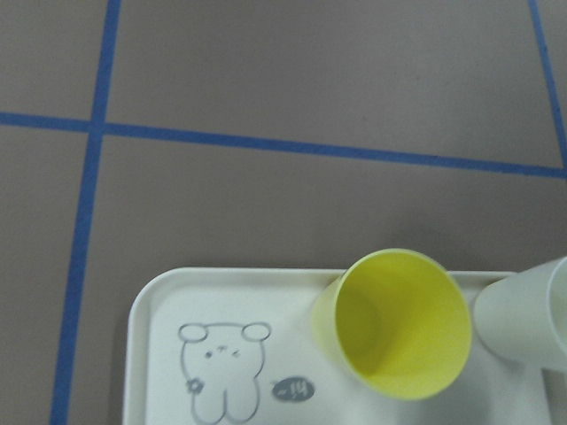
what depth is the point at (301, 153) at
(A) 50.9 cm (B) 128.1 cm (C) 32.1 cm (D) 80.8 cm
(C) 32.1 cm
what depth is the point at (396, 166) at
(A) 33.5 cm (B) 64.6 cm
(A) 33.5 cm
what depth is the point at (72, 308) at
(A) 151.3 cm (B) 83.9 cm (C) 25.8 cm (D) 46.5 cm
(C) 25.8 cm
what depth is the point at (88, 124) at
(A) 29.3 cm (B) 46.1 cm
(A) 29.3 cm
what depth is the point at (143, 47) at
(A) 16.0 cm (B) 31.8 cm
(B) 31.8 cm
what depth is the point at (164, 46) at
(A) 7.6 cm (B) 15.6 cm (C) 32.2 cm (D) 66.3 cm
(C) 32.2 cm
